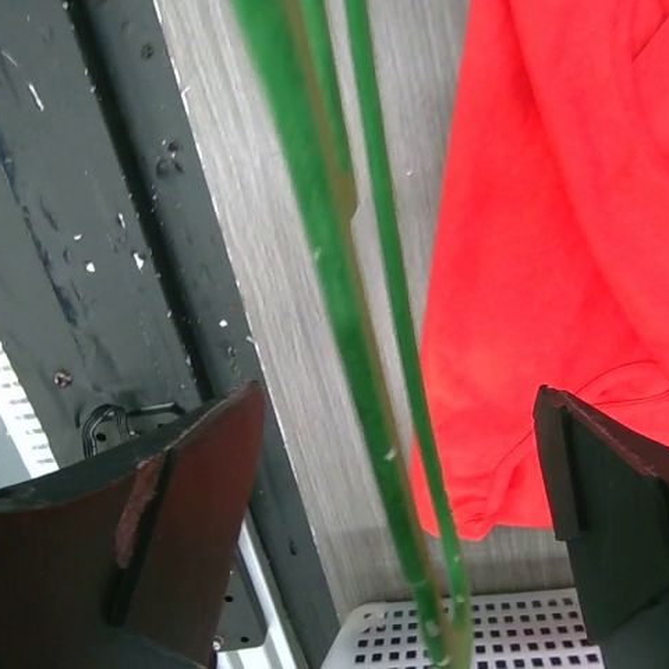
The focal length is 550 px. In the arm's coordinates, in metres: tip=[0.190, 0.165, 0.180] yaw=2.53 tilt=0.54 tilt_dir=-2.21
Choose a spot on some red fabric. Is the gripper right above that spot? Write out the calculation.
Red fabric: at (632, 223)
Going straight down, the gripper lands at: (400, 271)
Gap right in the picture ≈ 0.117 m
Gap up in the picture ≈ 0.030 m
Picture right, in the arm's axes = (cos(yaw), sin(yaw)) = (cos(2.53), sin(2.53)) = (-0.819, 0.574)
Picture up, in the arm's axes = (-sin(yaw), cos(yaw)) = (-0.574, -0.819)
Move = gap right · picture right + gap up · picture up = 0.117 · (-0.819, 0.574) + 0.030 · (-0.574, -0.819) = (-0.113, 0.043) m
Goal = tip + move = (0.190, 0.165) + (-0.113, 0.043) = (0.077, 0.208) m
Distance to move = √((-0.113)² + 0.043²) = 0.121 m
Lined up (within 0.02 m)? 0.121 ≥ 0.02, so no
